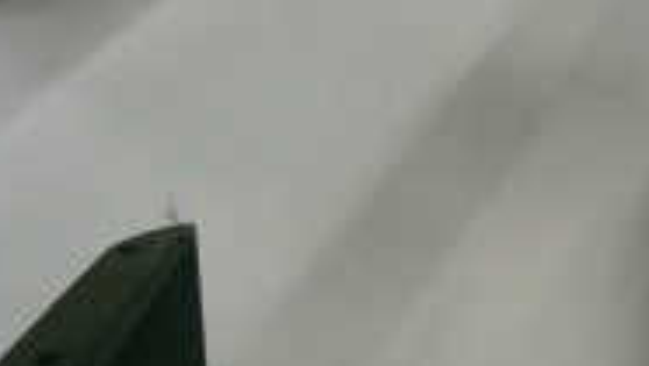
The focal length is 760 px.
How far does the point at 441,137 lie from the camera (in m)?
0.23

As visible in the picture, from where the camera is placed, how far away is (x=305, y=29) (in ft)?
0.81

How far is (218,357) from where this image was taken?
187mm

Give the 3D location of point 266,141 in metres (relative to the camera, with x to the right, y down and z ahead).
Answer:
(-0.016, -0.012, 0.223)

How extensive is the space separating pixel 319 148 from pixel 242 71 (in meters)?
0.04

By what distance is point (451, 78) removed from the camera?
9.52 inches

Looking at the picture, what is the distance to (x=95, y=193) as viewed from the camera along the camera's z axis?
0.21 m

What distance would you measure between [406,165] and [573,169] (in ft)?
0.17

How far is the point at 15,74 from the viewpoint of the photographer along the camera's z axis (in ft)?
0.75

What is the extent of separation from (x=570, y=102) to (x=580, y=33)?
0.106 feet

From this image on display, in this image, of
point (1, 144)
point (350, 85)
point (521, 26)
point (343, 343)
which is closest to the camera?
point (343, 343)

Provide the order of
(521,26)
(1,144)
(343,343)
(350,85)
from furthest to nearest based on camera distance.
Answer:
(521,26)
(350,85)
(1,144)
(343,343)

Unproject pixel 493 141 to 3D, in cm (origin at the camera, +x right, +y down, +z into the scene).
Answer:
(5.2, -1.3, 23.0)

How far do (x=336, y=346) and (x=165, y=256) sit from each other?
10.6 centimetres

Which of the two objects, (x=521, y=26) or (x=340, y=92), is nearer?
(x=340, y=92)

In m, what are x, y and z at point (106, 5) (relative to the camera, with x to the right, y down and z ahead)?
(-0.068, -0.055, 0.246)

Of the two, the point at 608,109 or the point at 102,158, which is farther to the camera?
the point at 608,109

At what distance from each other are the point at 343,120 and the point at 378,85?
0.02m

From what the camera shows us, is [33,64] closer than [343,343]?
No

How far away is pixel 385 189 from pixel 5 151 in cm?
10.5

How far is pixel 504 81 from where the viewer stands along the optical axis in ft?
0.80

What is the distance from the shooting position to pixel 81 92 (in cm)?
22.7

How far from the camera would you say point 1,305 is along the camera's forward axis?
19.0 cm
